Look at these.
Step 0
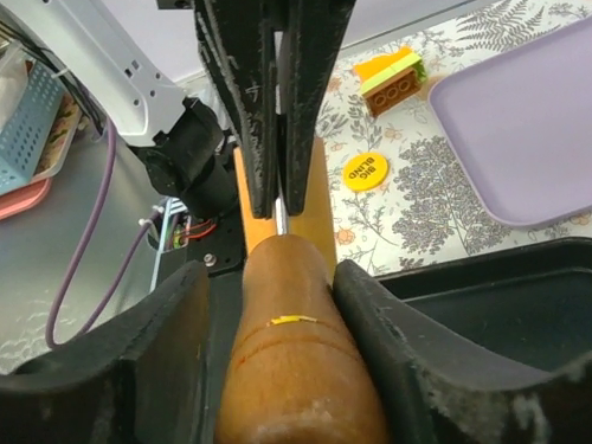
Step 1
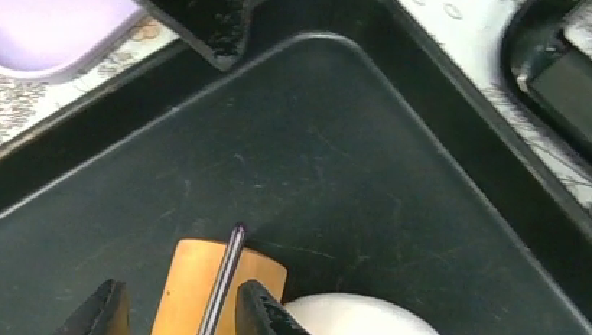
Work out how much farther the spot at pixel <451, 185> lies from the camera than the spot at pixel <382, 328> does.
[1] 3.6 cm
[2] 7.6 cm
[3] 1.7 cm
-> [1] 3.6 cm
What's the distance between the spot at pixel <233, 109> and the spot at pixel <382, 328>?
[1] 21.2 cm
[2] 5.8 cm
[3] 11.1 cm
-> [3] 11.1 cm
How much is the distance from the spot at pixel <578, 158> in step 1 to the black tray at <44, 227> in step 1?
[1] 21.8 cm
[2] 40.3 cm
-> [1] 21.8 cm
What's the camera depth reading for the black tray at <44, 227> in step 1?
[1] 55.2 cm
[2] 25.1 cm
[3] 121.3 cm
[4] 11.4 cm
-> [2] 25.1 cm
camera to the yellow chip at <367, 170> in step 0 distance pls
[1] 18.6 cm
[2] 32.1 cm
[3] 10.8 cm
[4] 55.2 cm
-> [4] 55.2 cm
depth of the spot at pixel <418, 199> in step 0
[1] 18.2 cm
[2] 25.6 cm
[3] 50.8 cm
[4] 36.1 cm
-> [3] 50.8 cm
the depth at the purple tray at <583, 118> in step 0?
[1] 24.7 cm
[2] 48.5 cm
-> [2] 48.5 cm
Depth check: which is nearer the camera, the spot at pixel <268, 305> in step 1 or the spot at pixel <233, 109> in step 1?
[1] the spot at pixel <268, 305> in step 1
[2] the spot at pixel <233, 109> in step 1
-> [1] the spot at pixel <268, 305> in step 1
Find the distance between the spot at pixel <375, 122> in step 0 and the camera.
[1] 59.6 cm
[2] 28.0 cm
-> [1] 59.6 cm
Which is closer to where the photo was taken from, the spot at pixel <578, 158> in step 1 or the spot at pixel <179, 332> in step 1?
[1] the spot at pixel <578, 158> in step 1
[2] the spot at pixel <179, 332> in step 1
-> [2] the spot at pixel <179, 332> in step 1
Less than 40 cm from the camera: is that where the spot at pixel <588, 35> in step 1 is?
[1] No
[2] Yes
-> [2] Yes
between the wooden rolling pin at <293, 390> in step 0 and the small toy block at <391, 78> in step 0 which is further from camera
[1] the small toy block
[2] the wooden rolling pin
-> [1] the small toy block
